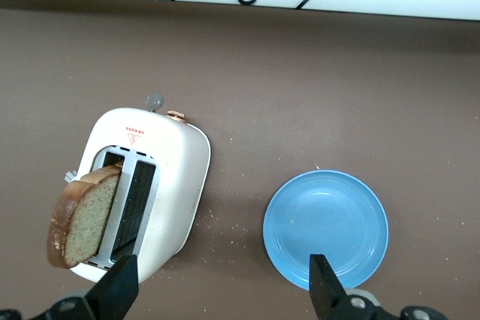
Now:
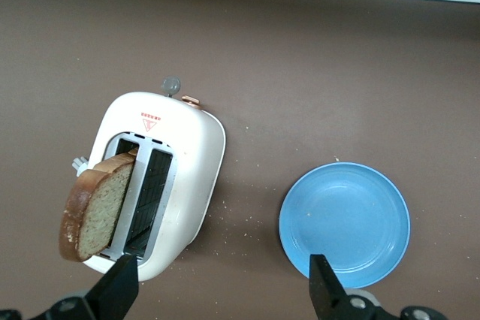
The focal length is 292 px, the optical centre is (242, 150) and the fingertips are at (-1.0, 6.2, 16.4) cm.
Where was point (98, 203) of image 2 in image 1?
[84, 212]
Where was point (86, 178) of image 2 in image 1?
[72, 188]
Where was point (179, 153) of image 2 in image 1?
[162, 164]
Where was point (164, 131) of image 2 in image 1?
[147, 144]
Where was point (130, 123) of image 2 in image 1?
[116, 137]
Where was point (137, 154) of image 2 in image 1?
[122, 166]
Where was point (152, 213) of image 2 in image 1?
[139, 222]
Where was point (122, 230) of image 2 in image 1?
[109, 239]
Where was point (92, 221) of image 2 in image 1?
[78, 229]
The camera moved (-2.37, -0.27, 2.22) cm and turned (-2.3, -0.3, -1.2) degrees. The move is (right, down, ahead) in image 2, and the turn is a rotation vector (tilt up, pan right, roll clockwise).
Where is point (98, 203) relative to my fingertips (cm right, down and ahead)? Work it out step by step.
Same point in image 1: (84, 212)
Lens distortion: small
Corrected for the turn = (84, 212) rotated by (2.3, 0.3, 1.2) degrees = (86, 196)
Shift in x = 86 - 98 = -12 px
Pixels from centre = 86 - 242 = -156 px
Depth = (focal length * move right - pixels from centre * move ahead) / shift = (292 * (-2.37) - (-156) * 2.22) / (-12) = (-692.04 - (-346.32)) / (-12) = -345.72 / (-12) = 28.8 cm
Right of the camera ≈ -14.4 cm
Down from the camera ≈ 5.3 cm
From the fingertips = (right, down, depth) - fingertips = (-14.4, 5.3, 28.8) - (-1.0, 6.2, 16.4) = (-13.4, -0.9, 12.4) cm
Between the fingers? no
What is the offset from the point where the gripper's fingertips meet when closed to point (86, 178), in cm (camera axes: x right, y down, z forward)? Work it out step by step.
Same point in image 1: (72, 188)
Lens distortion: small
Corrected for the turn = (72, 188) rotated by (2.3, 0.3, 1.2) degrees = (74, 173)
Shift in x = 74 - 86 = -12 px
Pixels from centre = 74 - 242 = -168 px
Depth = (focal length * move right - pixels from centre * move ahead) / shift = (292 * (-2.37) - (-168) * 2.22) / (-12) = (-692.04 - (-372.96)) / (-12) = -319.08 / (-12) = 26.6 cm
Right of the camera ≈ -14.4 cm
Down from the camera ≈ 2.6 cm
From the fingertips = (right, down, depth) - fingertips = (-14.4, 2.6, 26.6) - (-1.0, 6.2, 16.4) = (-13.4, -3.6, 10.2) cm
Between the fingers? no
